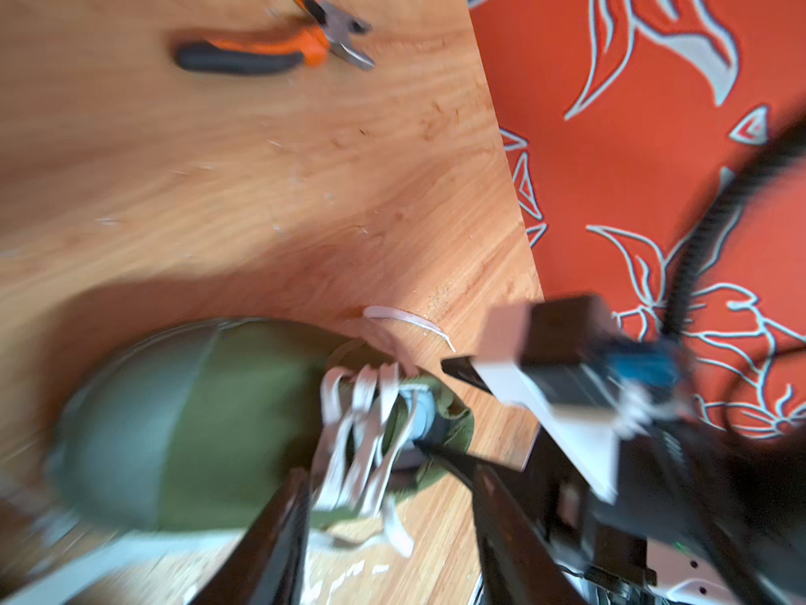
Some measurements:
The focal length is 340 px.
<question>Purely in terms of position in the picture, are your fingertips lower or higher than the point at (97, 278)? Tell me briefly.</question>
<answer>In the picture, the fingertips appear lower than the point at (97, 278).</answer>
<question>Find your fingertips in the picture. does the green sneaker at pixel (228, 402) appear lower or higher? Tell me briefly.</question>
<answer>In the picture, the green sneaker at pixel (228, 402) appears higher than the fingertips.</answer>
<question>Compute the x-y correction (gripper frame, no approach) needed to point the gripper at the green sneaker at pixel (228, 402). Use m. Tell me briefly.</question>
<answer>Move 0.078 meters left and 0.029 meters down.</answer>
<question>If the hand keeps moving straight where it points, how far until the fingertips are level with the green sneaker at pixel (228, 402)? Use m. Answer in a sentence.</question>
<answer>Ignoring sideways offset, the green sneaker at pixel (228, 402) is ahead of the fingertips along the tool axis by 0.061 meters.</answer>
